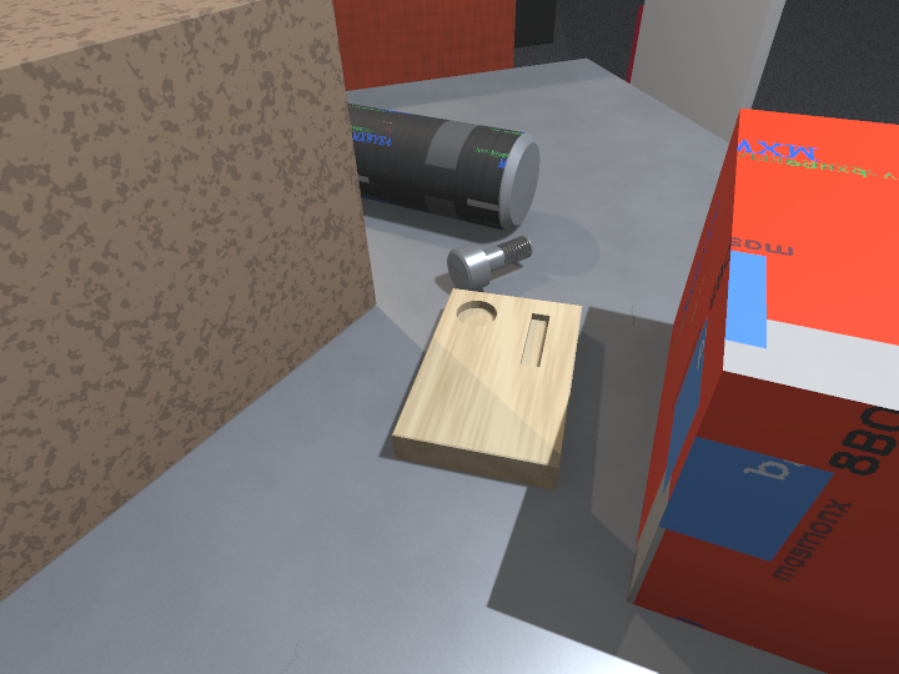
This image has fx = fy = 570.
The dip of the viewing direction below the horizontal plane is 42°.
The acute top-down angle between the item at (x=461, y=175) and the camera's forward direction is 62°.
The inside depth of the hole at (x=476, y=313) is 0.4 cm.
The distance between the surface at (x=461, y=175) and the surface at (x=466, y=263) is 5.8 cm.
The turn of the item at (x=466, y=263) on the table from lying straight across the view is 32°.
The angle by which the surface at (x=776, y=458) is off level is 90°.
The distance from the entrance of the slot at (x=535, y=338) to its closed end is 0.4 cm.
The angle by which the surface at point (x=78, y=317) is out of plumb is 0°.
